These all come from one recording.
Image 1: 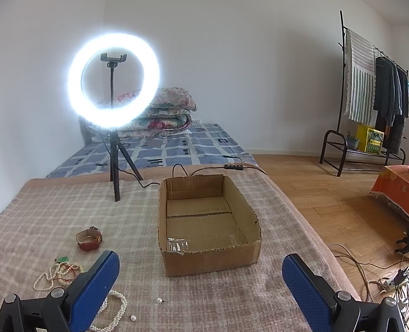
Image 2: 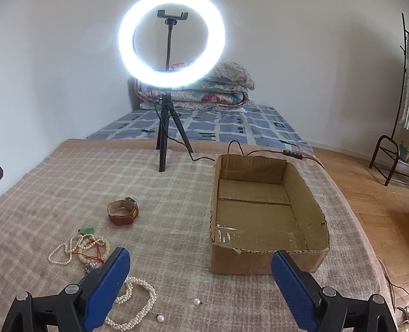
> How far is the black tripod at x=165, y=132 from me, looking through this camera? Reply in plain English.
It's roughly 50.0 cm from the lens.
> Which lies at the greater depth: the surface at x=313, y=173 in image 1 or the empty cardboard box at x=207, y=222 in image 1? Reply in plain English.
I'd go with the surface at x=313, y=173 in image 1.
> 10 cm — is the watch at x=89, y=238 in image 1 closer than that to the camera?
no
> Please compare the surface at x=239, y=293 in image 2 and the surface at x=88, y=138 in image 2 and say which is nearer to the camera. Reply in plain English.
The surface at x=239, y=293 in image 2 is closer to the camera.
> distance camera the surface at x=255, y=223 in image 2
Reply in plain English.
Somewhere near 32.8 cm.
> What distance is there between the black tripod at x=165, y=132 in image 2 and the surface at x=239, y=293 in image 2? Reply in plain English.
roughly 40.8 cm
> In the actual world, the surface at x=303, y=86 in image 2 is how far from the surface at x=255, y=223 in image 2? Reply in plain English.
roughly 160.7 cm
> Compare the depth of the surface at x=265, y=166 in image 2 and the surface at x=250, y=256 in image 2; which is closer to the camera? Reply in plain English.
That would be the surface at x=250, y=256 in image 2.
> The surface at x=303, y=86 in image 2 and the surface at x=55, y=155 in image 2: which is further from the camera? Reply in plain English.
The surface at x=303, y=86 in image 2 is more distant.
